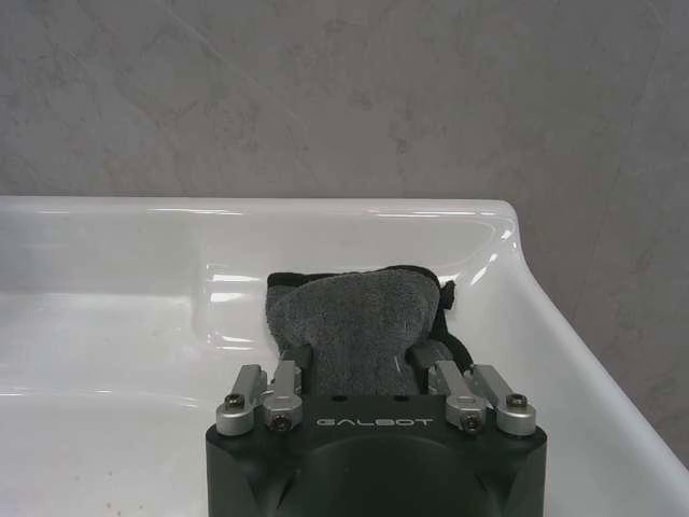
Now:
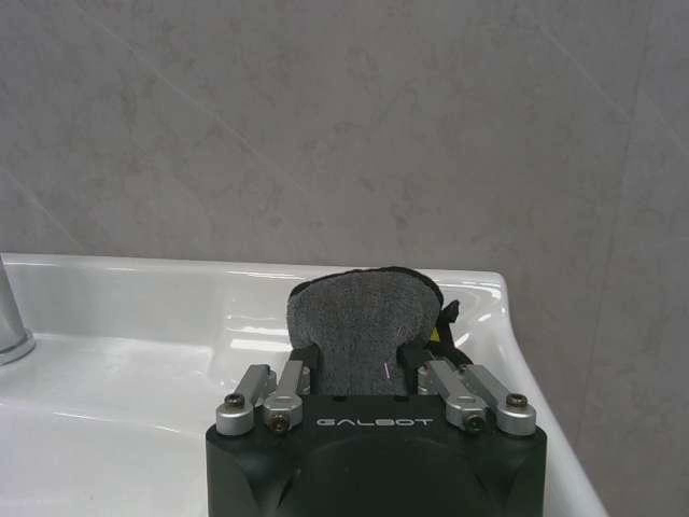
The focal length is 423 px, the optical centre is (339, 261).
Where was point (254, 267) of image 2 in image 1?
[231, 203]
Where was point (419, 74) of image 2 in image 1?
out of view
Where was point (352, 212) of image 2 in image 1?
[345, 135]
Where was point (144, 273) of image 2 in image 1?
[94, 215]
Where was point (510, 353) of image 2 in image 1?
[529, 289]
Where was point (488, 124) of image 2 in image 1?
[507, 26]
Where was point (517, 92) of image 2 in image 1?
out of view
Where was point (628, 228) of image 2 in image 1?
[639, 149]
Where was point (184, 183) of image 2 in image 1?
[133, 101]
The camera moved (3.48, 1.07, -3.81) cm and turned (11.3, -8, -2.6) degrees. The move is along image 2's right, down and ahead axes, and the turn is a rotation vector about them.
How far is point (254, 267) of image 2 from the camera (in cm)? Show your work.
Match in image 1: (231, 203)
Lens distortion: small
Corrected for the turn = (231, 203) rotated by (-11.3, 8, 2.6) degrees = (294, 284)
Disparity in x = 294 - 254 = 40 px
Pixels from centre = 294 - 339 = -45 px
Depth = (focal length × move right - pixels from centre × move ahead) / disparity = (423 × 3.48 - (-45) × (-3.81)) / 40 = (1472.04 - 171.45) / 40 = 1300.59 / 40 = 32.5 cm
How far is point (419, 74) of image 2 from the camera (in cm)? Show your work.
Match in image 1: out of view, so can't triangulate
Depth ≈ 28.0 cm
